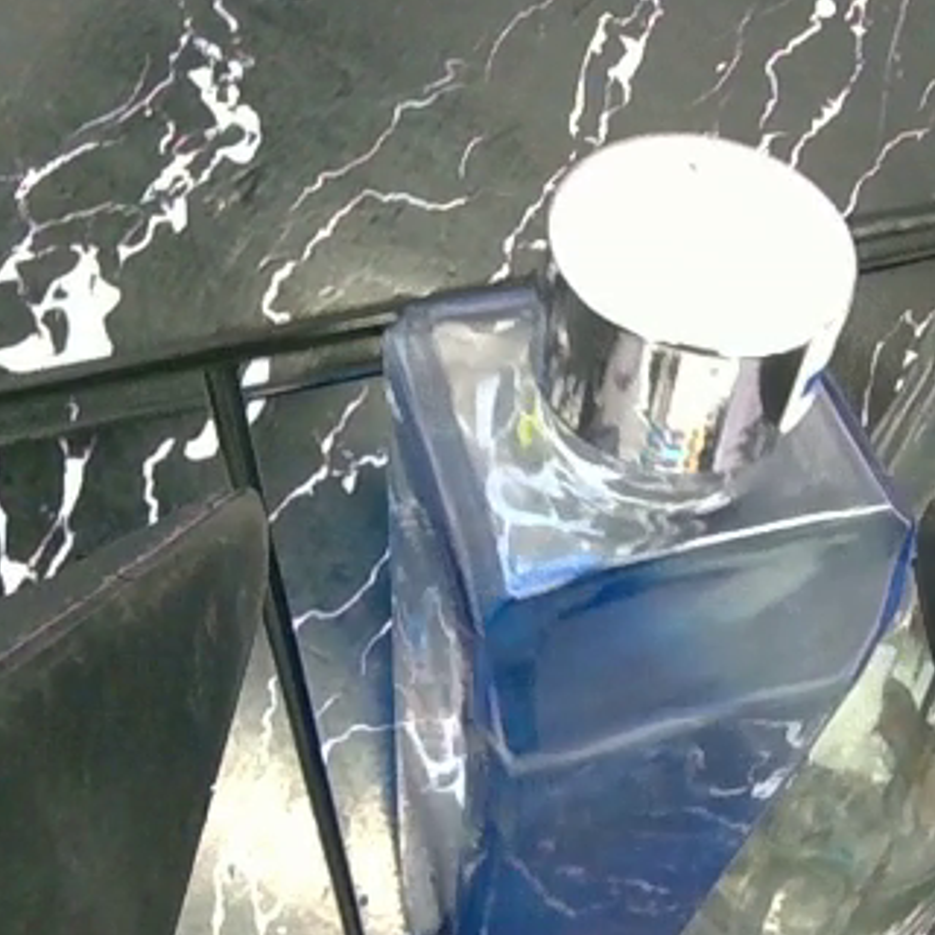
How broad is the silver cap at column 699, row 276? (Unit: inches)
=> Approx. 1.2 inches
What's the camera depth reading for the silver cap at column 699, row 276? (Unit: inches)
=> Approx. 4.7 inches
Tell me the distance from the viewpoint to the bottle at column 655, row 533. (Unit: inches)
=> Approx. 5.3 inches
